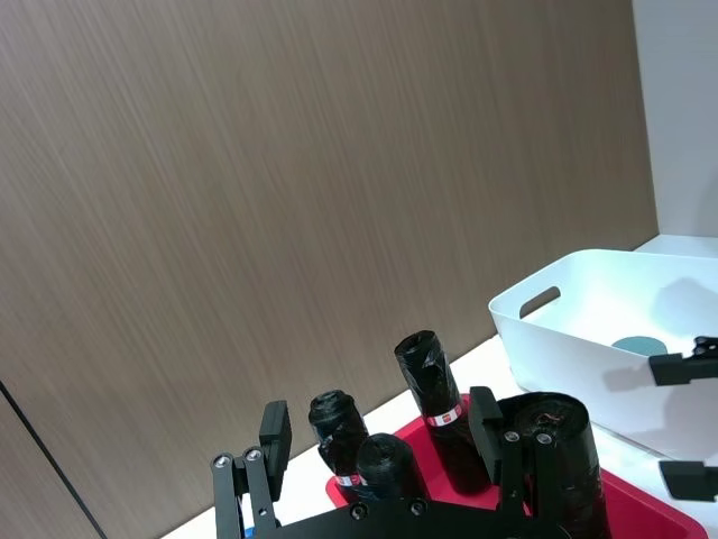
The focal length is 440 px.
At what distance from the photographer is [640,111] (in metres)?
0.78

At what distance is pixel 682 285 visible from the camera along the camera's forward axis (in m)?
0.52

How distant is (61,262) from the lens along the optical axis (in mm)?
437

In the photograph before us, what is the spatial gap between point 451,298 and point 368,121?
27.8 cm

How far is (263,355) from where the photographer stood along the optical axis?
539 mm

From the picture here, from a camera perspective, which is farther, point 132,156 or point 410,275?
point 410,275

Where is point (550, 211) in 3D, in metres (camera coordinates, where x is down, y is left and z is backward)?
(-0.084, -0.308, -0.715)

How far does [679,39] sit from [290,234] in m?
0.69

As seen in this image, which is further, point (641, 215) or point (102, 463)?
point (641, 215)

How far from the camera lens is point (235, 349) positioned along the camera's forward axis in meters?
0.52

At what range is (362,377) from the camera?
1.985 ft

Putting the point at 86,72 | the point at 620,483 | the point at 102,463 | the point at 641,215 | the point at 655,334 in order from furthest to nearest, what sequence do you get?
the point at 641,215 > the point at 655,334 > the point at 102,463 > the point at 86,72 > the point at 620,483

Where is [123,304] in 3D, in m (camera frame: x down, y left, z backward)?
(0.044, 0.251, -0.466)

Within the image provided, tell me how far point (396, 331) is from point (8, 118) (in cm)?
49.0

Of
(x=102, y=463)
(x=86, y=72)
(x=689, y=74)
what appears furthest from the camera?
(x=689, y=74)

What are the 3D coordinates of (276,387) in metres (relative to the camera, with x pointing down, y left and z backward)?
(0.155, 0.105, -0.553)

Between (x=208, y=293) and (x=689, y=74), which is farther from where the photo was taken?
(x=689, y=74)

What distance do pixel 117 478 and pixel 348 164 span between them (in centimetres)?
44.8

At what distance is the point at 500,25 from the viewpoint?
626 millimetres

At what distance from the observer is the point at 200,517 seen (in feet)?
1.73

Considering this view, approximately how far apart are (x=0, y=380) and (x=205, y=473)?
23.7 centimetres

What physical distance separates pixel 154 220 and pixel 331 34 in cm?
29.9

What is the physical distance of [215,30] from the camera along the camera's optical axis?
47.0 cm
